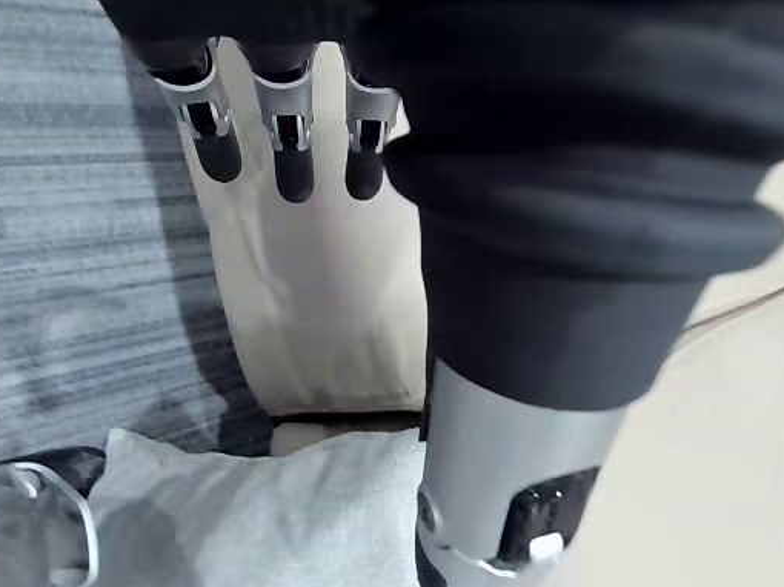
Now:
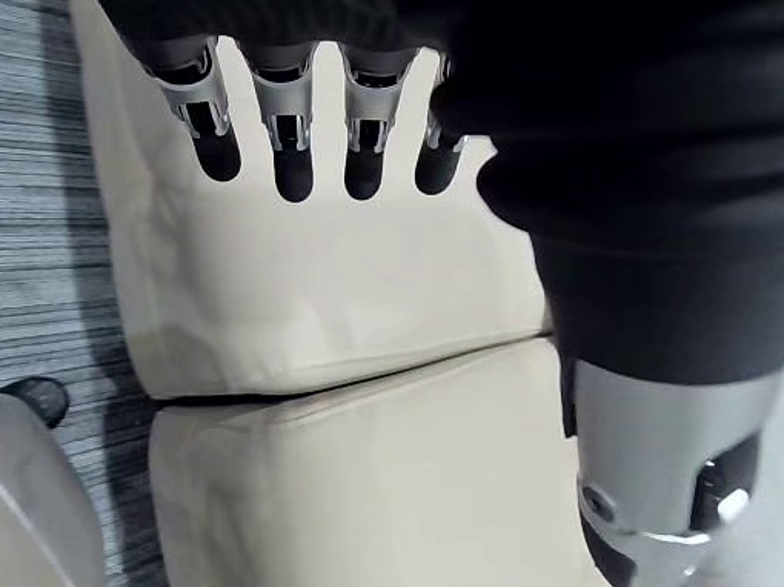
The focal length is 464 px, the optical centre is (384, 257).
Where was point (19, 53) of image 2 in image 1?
[101, 64]
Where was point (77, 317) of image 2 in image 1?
[182, 332]
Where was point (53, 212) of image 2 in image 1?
[149, 225]
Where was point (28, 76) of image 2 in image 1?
[112, 86]
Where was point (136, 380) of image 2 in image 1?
[249, 394]
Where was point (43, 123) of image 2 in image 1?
[132, 134]
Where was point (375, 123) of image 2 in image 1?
on the gripper
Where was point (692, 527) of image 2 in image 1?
on the gripper
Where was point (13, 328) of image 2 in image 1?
[121, 349]
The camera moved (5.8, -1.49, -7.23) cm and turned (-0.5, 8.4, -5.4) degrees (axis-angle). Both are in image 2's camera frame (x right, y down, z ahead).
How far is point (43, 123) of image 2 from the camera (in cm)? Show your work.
In image 1: (132, 134)
Lens distortion: small
Corrected for the turn = (132, 134) rotated by (0.5, -8.4, 5.4) degrees = (50, 89)
Parallax in y = 89 - 123 = -34 px
Pixels from centre = 89 - 257 = -168 px
Depth = (focal length * move down - pixels from centre * move ahead) / parallax = (464 * (-1.49) - (-168) * (-7.23)) / (-34) = (-691.36 - 1214.64) / (-34) = -1906 / (-34) = 56.1 cm
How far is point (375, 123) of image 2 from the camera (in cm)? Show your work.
In image 1: it moves with the camera, so can't triangulate
Estimated depth: about 14.8 cm
